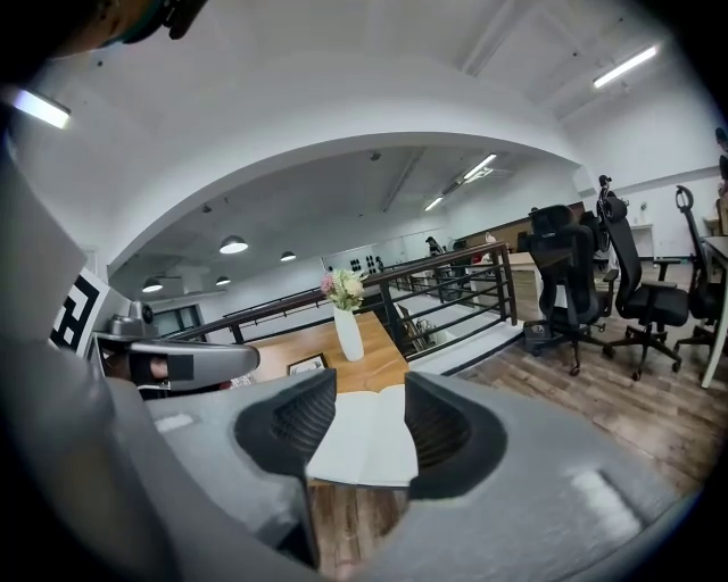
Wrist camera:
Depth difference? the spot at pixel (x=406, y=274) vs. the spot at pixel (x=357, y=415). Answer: 1.02 meters
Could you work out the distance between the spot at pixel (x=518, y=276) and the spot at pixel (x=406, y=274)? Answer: 3.86 meters
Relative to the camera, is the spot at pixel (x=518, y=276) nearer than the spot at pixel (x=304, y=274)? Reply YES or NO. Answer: YES
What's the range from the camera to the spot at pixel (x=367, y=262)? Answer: 5.93 meters
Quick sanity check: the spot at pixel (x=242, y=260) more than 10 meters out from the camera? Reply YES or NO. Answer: NO
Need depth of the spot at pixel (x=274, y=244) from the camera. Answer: 5.43 meters
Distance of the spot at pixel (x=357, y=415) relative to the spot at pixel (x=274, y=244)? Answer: 6.26 meters
